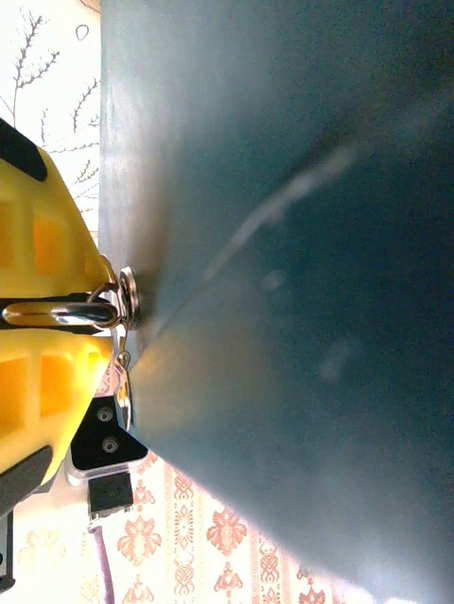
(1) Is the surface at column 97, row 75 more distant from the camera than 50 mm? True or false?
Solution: true
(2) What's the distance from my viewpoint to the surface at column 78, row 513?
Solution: 191 mm
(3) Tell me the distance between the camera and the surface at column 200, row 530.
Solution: 597 mm
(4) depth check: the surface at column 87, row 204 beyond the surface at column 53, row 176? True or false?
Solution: true
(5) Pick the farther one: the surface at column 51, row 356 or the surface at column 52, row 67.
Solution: the surface at column 52, row 67
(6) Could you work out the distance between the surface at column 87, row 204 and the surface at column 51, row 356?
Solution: 117 mm
